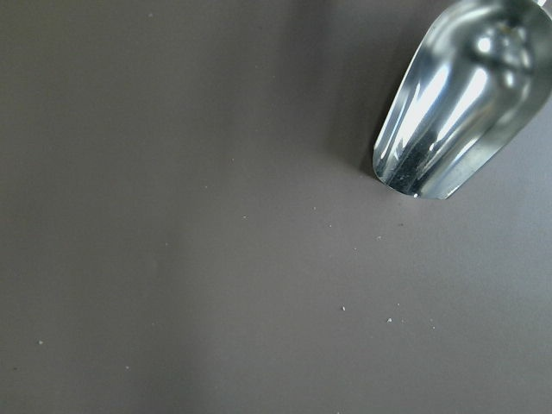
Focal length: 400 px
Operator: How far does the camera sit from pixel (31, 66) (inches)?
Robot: 10.9
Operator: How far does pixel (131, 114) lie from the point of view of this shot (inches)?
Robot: 11.2
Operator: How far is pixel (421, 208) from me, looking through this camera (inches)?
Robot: 12.3
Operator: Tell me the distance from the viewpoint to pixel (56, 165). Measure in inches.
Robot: 11.2
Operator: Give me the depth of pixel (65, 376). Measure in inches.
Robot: 11.7
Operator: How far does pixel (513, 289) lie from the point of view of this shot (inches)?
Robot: 12.9
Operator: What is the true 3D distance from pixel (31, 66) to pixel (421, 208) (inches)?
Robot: 11.9
